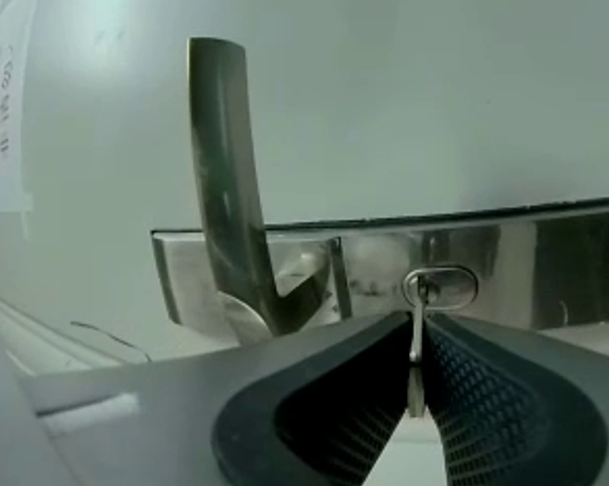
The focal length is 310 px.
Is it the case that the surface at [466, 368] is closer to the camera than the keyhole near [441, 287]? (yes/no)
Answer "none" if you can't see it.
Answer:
Yes.
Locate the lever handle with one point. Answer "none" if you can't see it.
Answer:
[229, 190]
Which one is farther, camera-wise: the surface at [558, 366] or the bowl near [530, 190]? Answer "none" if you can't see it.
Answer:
none
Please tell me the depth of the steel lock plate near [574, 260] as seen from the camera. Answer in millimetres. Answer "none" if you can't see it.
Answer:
Roughly 114 mm.
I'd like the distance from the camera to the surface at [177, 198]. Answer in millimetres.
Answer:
Roughly 216 mm.
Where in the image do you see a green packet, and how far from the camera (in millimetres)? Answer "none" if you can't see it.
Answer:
none
